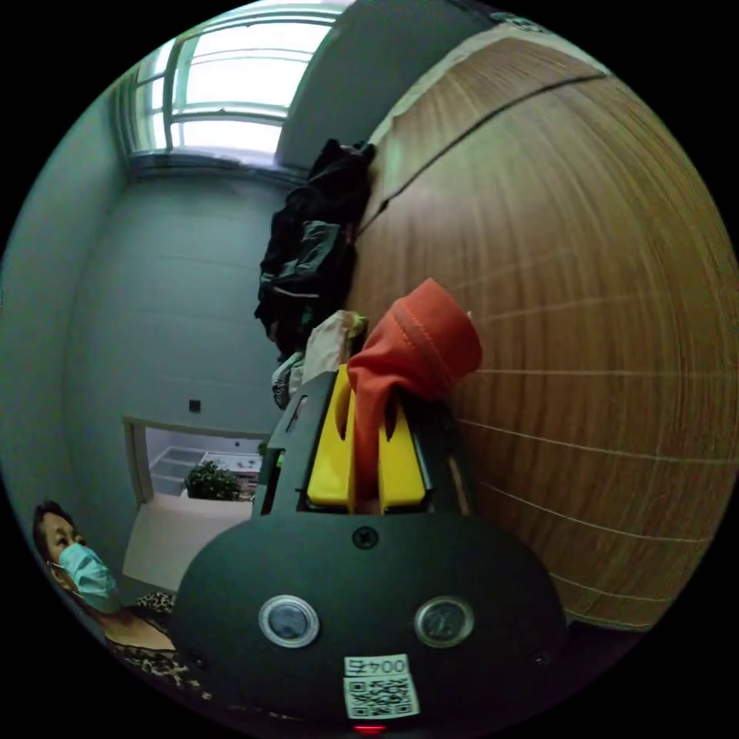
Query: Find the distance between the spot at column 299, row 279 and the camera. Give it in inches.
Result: 36.6
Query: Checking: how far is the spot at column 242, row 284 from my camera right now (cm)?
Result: 213.2
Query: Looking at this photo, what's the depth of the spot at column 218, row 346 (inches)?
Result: 81.1
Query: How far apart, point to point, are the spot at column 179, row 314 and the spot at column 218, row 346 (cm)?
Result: 62.8
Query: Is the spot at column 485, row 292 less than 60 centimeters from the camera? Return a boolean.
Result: true
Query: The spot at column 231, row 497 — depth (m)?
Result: 2.817
